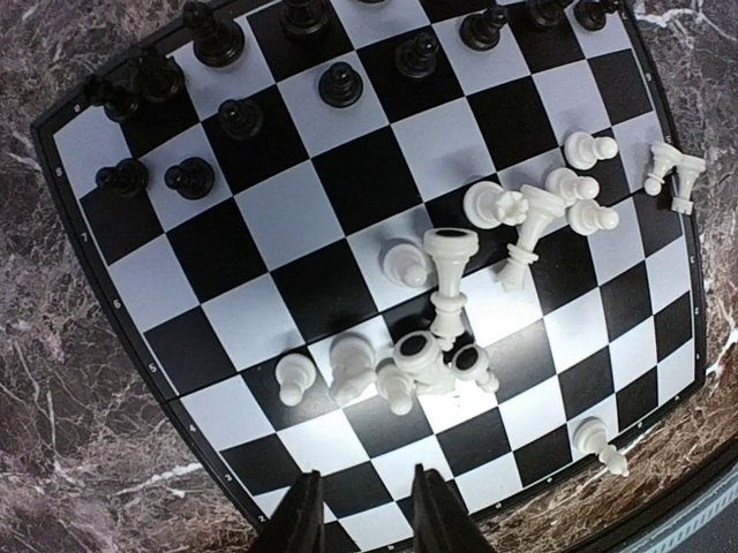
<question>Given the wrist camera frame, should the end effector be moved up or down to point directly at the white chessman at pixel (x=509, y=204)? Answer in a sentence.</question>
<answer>Pointing the TCP at the white chessman at pixel (x=509, y=204) means moving it in the image up.</answer>
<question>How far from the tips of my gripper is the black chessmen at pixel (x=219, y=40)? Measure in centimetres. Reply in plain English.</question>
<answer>Distance from the fingertips to the black chessmen at pixel (x=219, y=40): 14.7 cm.</answer>
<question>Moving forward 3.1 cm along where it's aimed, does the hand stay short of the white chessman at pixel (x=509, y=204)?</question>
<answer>yes</answer>
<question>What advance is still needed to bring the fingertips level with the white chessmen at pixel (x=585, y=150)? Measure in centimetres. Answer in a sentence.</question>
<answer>The gripper's remaining advance to be level with the white chessmen at pixel (x=585, y=150) is 8.1 cm.</answer>
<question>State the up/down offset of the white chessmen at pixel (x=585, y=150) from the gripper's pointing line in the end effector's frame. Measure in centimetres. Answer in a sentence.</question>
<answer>The gripper's vertical error to the white chessmen at pixel (x=585, y=150), expressed in its own frame, is 7.9 cm up.</answer>
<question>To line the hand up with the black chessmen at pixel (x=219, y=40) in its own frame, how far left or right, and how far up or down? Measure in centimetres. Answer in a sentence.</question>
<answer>To line the gripper up with the black chessmen at pixel (x=219, y=40) in its own frame, it should move 5.1 cm to the left and 11.5 cm up.</answer>
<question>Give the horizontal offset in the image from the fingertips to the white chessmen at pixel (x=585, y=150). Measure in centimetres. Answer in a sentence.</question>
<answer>The lateral shift required before the jaws line up with the white chessmen at pixel (x=585, y=150) is 8.7 cm to the right.</answer>
